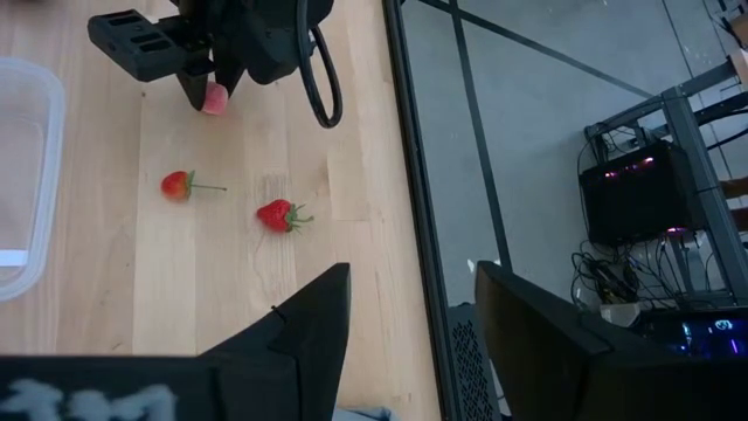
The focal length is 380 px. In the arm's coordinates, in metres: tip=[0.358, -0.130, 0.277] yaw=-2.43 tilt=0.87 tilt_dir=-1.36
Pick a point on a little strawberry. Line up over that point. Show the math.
Little strawberry: pixel (278, 212)
Spot straight below the gripper: (228, 332)
Error right in the picture ≈ 0.026 m
Error up in the picture ≈ 0.112 m
Picture right, in the arm's axes = (cos(yaw), sin(yaw)) = (cos(-2.43), sin(-2.43)) = (-0.757, -0.653)
Picture up, in the arm's axes = (-sin(yaw), cos(yaw)) = (0.653, -0.757)
Move = error right * picture right + error up * picture up = 0.026 * (-0.757, -0.653) + 0.112 * (0.653, -0.757) = (0.053, -0.102) m
Target = tip + move = (0.358, -0.130) + (0.053, -0.102) = (0.411, -0.232) m
Length of the move = sqrt(0.053^2 + (-0.102)^2) = 0.115 m
Lined up before the move (within 0.02 m)? 0.115 >= 0.02, so no
